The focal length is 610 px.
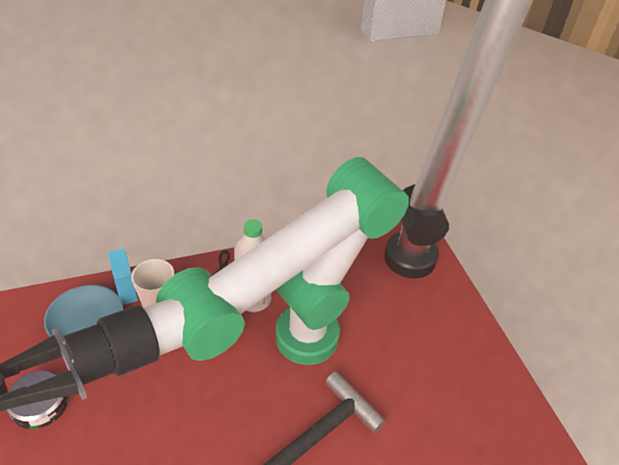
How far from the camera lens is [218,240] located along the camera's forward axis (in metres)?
2.430

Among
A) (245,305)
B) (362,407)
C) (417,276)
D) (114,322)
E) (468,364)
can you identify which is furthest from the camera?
(417,276)

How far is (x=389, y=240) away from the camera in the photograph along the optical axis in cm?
118.3

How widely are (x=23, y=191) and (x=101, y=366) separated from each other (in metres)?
2.114

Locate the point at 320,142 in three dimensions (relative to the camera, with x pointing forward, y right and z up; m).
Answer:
(2.913, 0.054, 0.431)

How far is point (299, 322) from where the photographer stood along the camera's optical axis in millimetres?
975

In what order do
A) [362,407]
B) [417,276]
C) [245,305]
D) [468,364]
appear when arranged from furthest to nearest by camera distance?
[417,276] → [468,364] → [362,407] → [245,305]

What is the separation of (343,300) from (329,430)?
0.197 m

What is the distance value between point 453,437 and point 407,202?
37.7 centimetres

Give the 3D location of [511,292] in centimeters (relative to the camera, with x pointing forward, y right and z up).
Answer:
(232.9, 77.1, -22.9)

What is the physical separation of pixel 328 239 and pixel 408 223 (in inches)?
11.20

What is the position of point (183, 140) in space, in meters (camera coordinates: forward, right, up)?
(2.861, -0.591, 0.431)

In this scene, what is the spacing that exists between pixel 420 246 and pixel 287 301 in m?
0.309

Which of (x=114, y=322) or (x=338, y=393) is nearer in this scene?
(x=114, y=322)

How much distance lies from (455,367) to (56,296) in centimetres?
71.2

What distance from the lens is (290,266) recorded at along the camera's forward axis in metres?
0.812

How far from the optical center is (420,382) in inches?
39.72

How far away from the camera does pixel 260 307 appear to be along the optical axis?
1.085 metres

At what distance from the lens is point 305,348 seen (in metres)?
1.001

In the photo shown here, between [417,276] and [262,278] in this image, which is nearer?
[262,278]

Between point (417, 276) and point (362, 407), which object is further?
point (417, 276)

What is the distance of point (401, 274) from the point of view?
3.808ft

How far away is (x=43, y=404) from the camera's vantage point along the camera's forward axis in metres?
0.906
